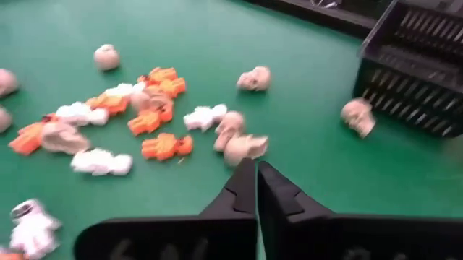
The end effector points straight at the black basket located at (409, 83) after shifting 127 millimeters right and 26 millimeters up.
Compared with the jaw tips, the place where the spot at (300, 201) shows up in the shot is lower.
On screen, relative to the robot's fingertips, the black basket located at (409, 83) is higher.
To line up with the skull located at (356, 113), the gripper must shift right.
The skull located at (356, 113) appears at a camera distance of 198 millimeters.
